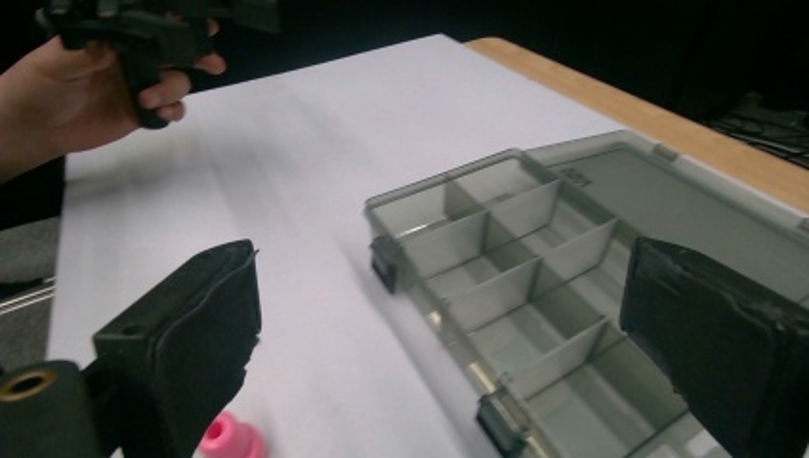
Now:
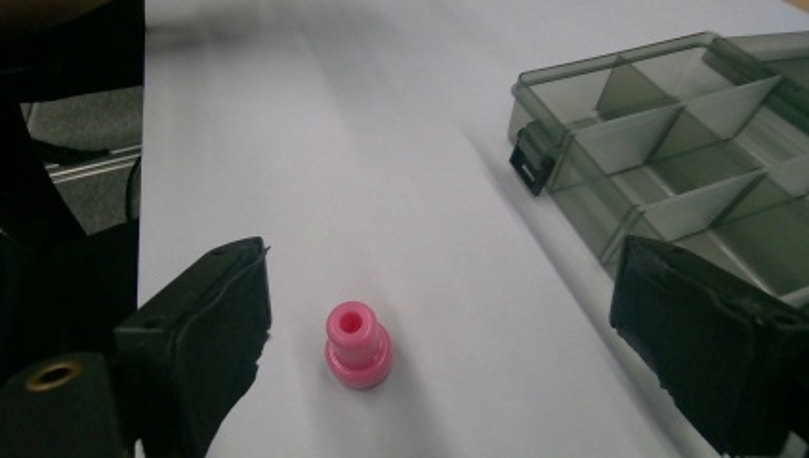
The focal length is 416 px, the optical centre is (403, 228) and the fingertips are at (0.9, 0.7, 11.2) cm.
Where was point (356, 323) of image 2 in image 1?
[220, 430]
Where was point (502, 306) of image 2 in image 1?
[362, 394]
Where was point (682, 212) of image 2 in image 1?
[480, 301]
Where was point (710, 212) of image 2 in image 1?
[506, 298]
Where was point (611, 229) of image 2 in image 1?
[437, 318]
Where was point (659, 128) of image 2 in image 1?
[477, 229]
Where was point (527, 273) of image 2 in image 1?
[384, 362]
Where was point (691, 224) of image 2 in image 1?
[492, 310]
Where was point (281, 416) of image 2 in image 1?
out of view
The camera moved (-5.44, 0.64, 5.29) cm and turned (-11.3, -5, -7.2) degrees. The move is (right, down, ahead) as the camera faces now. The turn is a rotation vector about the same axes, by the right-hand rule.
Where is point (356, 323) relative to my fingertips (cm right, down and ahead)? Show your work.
Same point in image 1: (220, 430)
Lens distortion: small
Without the rotation = (220, 430) rotated by (11.3, 5, 7.2) degrees = (256, 312)
Disparity in x = 256 - 356 = -100 px
Pixels from centre = 256 - 403 = -147 px
Depth = (focal length * move right - pixels from centre * move ahead) / disparity = (416 * (-5.44) - (-147) * 5.29) / (-100) = (-2263.04 - (-777.63)) / (-100) = -1485.41 / (-100) = 14.9 cm
Right of the camera = (x - centre x) * depth / focal length = (356 - 403) * 14.9 / 416 = -1.7 cm
Down from the camera = (y - centre y) * depth / focal length = (323 - 228) * 14.9 / 416 = 3.4 cm
From the fingertips = (right, down, depth) - fingertips = (-1.7, 3.4, 14.9) - (0.9, 0.7, 11.2) = (-2.6, 2.7, 3.7) cm
Between the fingers? no
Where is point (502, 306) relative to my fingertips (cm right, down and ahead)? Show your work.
Same point in image 1: (362, 394)
Lens distortion: small
Without the rotation = (362, 394) rotated by (11.3, 5, 7.2) degrees = (385, 300)
Disparity in x = 385 - 502 = -117 px
Pixels from centre = 385 - 403 = -18 px
Depth = (focal length * move right - pixels from centre * move ahead) / disparity = (416 * (-5.44) - (-18) * 5.29) / (-117) = (-2263.04 - (-95.22)) / (-117) = -2167.82 / (-117) = 18.5 cm
Right of the camera = (x - centre x) * depth / focal length = (502 - 403) * 18.5 / 416 = 4.4 cm
Down from the camera = (y - centre y) * depth / focal length = (306 - 228) * 18.5 / 416 = 3.5 cm
From the fingertips = (right, down, depth) - fingertips = (4.4, 3.5, 18.5) - (0.9, 0.7, 11.2) = (3.5, 2.8, 7.3) cm
Between the fingers? no
